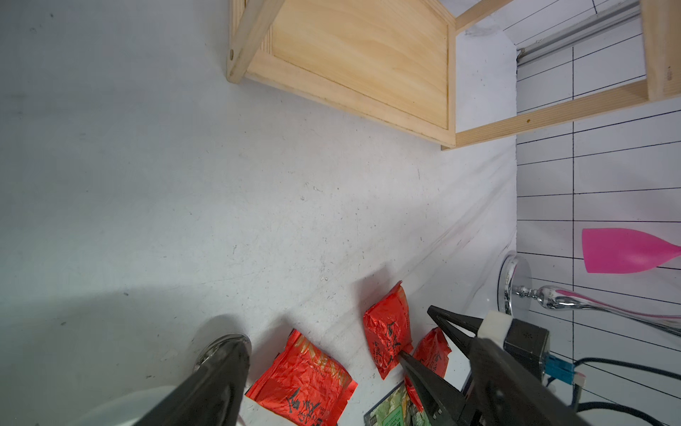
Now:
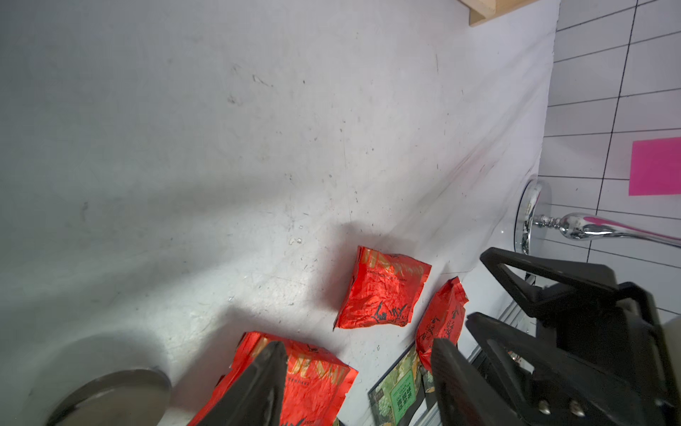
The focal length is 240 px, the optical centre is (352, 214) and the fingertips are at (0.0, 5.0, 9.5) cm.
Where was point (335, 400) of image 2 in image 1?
[340, 401]
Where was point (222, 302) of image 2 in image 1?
[280, 311]
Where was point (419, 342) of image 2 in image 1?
[407, 378]
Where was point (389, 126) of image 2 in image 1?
[386, 211]
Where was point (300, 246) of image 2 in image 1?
[326, 283]
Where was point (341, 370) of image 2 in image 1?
[346, 377]
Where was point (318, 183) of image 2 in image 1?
[340, 244]
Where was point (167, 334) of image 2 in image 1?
[252, 323]
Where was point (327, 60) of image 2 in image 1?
[351, 177]
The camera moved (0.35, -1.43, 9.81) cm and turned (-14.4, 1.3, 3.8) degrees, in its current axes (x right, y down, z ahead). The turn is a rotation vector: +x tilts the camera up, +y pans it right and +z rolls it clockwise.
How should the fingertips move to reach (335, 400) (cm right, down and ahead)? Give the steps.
Match in image 1: (340, 401)
Lens distortion: small
Corrected for the turn = (340, 401) rotated by (14.4, -1.3, -3.8) degrees = (345, 319)
Shift in y = 319 − 400 = -81 px
Pixels from centre = 319 − 214 = 105 px
Depth = (focal length × move down − pixels from centre × move ahead) / shift = (240 × (-1.43) − 105 × 9.81) / (-81) = (-343.2 − 1030.05) / (-81) = -1373.25 / (-81) = 17.0 cm
Right of the camera ≈ -1.3 cm
Down from the camera ≈ 12.4 cm
From the fingertips = (right, down, depth) − fingertips = (-1.3, 12.4, 17.0) − (0.0, 5.0, 9.5) = (-1.3, 7.4, 7.5) cm
Would the fingertips close on that exact spot? no
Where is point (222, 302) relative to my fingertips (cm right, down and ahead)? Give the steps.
Match in image 1: (280, 311)
Lens distortion: small
Corrected for the turn = (280, 311) rotated by (14.4, -1.3, -3.8) degrees = (283, 251)
Shift in x = 283 − 222 = 61 px
Pixels from centre = 283 − 352 = -69 px
Depth = (focal length × move right − pixels from centre × move ahead) / shift = (240 × 0.35 − (-69) × 9.81) / 61 = (84 − (-676.89)) / 61 = 760.89 / 61 = 12.5 cm
Right of the camera ≈ -6.8 cm
Down from the camera ≈ 4.4 cm
From the fingertips = (right, down, depth) − fingertips = (-6.8, 4.4, 12.5) − (0.0, 5.0, 9.5) = (-6.8, -0.6, 3.0) cm
Would the fingertips close on that exact spot? no
